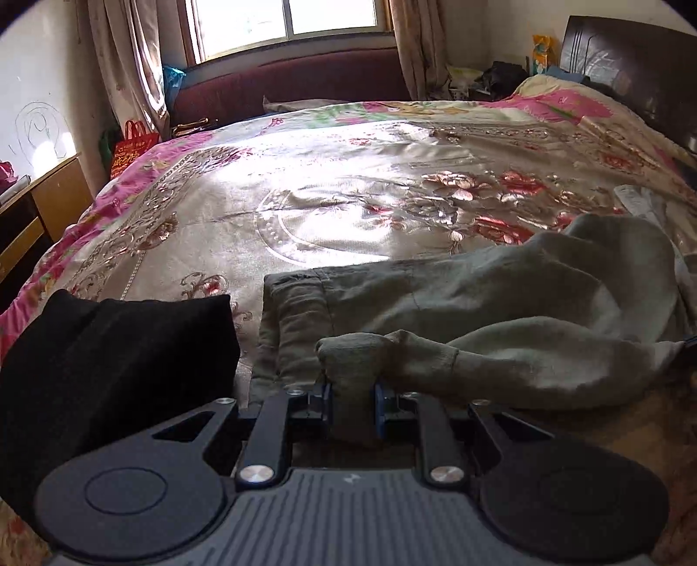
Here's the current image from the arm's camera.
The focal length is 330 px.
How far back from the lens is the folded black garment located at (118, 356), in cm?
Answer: approx. 16.5cm
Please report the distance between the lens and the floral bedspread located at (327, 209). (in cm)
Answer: approx. 39.3cm
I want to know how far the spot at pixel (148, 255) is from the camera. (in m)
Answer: approx. 0.362m
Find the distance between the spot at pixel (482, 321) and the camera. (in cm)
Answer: approx. 17.9cm
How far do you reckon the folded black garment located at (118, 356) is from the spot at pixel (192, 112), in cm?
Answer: approx. 221.0cm
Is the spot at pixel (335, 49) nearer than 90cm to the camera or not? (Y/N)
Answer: N
